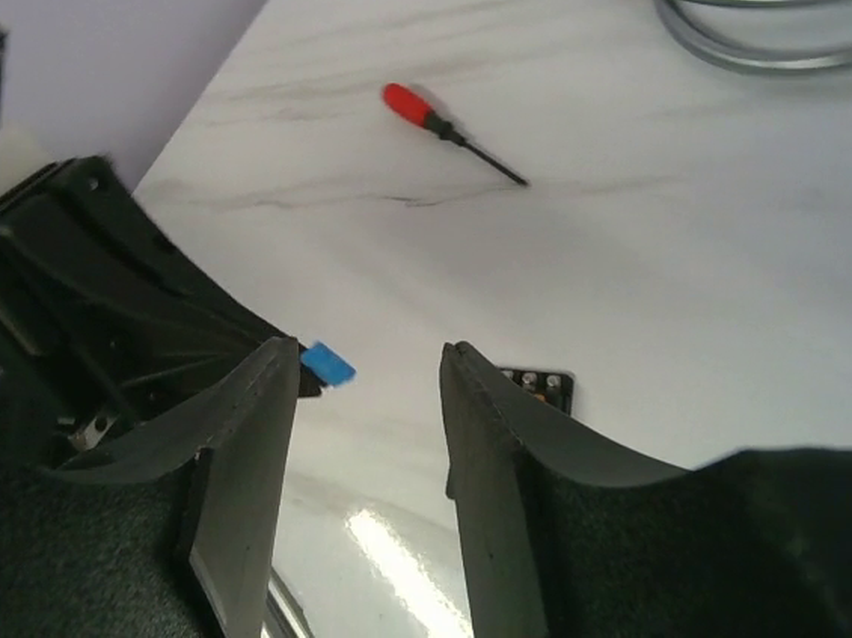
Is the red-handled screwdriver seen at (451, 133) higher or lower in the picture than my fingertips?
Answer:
The red-handled screwdriver seen at (451, 133) is higher in the picture.
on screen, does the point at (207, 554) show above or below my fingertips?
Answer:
In the picture, the point at (207, 554) is below the fingertips.
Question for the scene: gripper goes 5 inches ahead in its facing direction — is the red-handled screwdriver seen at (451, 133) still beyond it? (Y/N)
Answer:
Y.
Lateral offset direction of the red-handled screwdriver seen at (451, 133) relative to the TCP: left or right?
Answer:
Relative to my fingers, the red-handled screwdriver seen at (451, 133) is on my right.
